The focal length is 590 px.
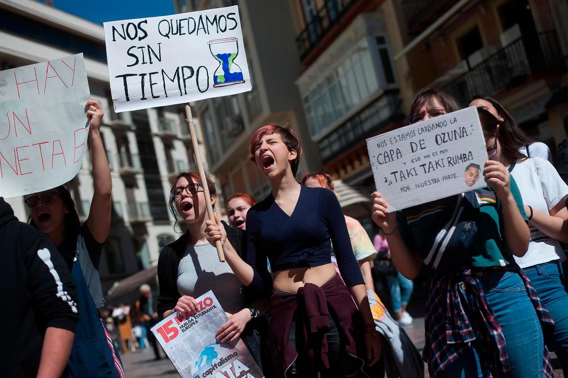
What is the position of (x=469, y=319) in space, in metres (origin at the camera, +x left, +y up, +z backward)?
(-0.81, -0.57, -2.54)

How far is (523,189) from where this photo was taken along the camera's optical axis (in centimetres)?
313

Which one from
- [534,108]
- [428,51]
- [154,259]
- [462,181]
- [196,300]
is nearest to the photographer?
[462,181]

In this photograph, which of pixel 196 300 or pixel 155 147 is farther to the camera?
pixel 155 147

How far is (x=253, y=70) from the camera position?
25547mm

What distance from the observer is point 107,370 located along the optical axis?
2455mm

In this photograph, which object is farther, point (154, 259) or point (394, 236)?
point (154, 259)

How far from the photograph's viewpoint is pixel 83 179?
37.2 meters

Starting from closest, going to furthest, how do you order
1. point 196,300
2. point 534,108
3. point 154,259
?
point 196,300 → point 534,108 → point 154,259

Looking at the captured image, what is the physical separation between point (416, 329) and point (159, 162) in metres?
35.6

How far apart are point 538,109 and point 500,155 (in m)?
12.5

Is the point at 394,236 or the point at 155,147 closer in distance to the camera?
the point at 394,236

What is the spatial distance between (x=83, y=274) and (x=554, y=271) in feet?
7.74

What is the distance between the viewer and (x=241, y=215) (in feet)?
16.0

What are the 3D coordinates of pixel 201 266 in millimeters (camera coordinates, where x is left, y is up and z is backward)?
(475, -446, -3391)

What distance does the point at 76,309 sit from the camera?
219cm

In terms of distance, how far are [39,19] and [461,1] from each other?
28287mm

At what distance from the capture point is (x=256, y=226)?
10.3 ft

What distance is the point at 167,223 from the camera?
138 feet

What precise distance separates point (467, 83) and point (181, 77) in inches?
556

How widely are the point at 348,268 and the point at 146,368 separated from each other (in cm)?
1116

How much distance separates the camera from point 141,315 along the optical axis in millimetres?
15570

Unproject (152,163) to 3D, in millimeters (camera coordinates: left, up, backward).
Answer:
(9498, 1814, -42375)
